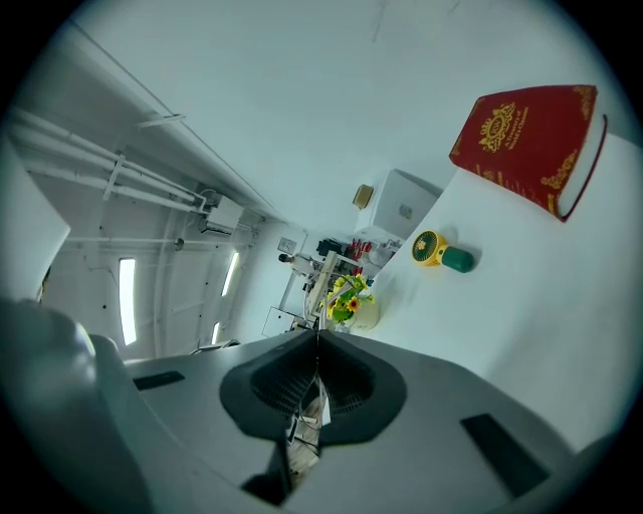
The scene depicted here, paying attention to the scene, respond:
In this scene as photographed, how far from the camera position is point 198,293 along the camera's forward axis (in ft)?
11.576

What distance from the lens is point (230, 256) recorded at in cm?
428.6

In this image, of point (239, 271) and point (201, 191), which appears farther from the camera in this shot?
point (239, 271)

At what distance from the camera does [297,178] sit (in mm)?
1137

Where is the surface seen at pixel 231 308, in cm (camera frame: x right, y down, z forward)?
(-319.2, 190.9, 485.9)

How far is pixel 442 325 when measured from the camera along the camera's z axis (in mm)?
210

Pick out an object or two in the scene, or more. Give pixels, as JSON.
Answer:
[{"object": "glasses", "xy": [323, 313]}]

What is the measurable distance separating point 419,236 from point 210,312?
18.317 ft

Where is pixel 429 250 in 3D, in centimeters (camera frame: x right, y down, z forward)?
(22.1, -1.1, 26.9)

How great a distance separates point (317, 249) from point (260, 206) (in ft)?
7.111

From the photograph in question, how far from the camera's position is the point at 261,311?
4851mm

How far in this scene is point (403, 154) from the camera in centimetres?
48.6

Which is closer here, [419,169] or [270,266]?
[419,169]

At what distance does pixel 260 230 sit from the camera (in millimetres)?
4978

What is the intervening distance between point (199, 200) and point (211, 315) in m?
3.902

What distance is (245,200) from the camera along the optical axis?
324.8 centimetres

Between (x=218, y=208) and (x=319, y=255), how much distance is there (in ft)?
10.376

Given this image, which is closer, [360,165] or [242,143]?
[360,165]
